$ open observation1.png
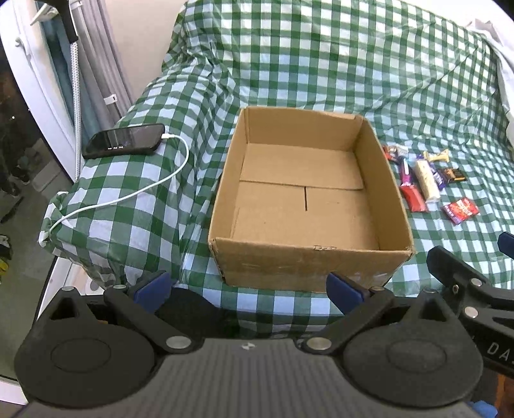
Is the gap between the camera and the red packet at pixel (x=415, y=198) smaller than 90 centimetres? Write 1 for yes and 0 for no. 1
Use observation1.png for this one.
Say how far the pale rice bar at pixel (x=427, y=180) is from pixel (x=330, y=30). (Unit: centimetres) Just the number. 49.7
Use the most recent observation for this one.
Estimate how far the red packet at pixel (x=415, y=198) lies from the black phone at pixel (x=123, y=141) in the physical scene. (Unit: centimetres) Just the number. 60.2
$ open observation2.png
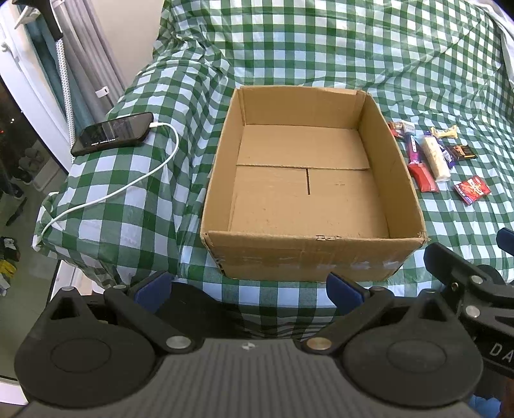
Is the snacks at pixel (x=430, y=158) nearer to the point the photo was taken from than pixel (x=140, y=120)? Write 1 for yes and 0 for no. 0
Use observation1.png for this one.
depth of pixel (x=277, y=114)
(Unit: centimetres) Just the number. 47.9
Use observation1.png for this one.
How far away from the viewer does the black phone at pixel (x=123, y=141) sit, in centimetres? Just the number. 36.1
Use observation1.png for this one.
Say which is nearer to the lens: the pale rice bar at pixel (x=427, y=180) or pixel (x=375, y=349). pixel (x=375, y=349)
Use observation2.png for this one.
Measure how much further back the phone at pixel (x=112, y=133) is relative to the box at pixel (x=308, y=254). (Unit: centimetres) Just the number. 6.3
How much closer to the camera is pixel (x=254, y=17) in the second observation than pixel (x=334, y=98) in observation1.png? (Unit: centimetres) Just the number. 12.3
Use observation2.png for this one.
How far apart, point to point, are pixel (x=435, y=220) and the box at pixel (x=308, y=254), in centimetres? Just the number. 30.0
